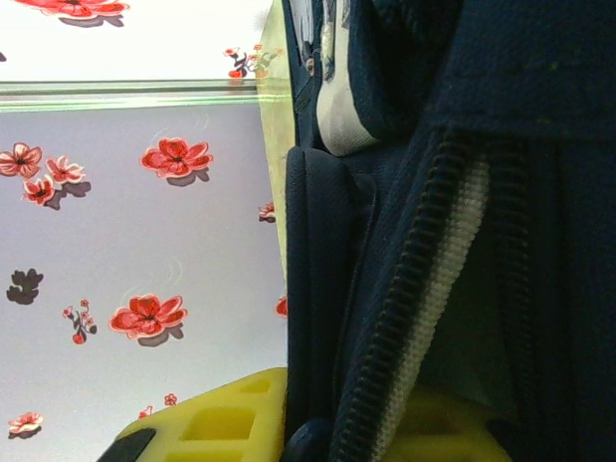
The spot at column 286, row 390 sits 77 mm from the camera.
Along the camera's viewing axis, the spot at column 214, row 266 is 687 mm out.
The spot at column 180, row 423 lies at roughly 65 mm from the camera.
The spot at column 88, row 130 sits 645 mm from the camera.
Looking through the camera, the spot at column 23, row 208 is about 611 mm away.
